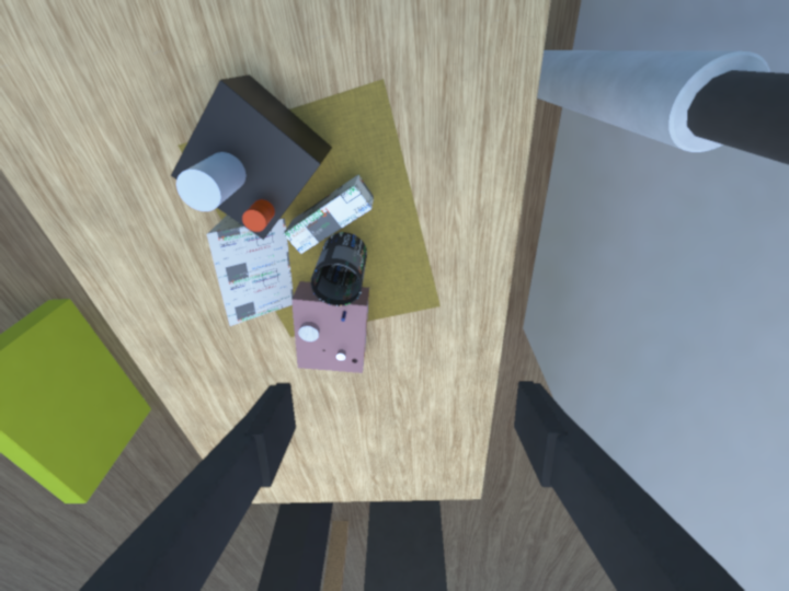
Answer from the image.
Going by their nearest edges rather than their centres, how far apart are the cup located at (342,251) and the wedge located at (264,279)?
48 millimetres
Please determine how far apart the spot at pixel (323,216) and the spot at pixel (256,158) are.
92 millimetres
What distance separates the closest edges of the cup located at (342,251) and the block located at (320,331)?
24 millimetres
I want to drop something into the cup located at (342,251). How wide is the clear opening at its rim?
58 millimetres
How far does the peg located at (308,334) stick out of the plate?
10 millimetres
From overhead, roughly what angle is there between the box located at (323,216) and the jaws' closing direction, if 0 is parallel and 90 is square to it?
32 degrees
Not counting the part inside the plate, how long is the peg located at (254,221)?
30 millimetres
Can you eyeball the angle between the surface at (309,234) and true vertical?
90 degrees
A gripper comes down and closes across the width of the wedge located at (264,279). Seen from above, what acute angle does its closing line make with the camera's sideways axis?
3 degrees
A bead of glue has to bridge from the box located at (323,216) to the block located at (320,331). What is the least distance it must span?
69 millimetres
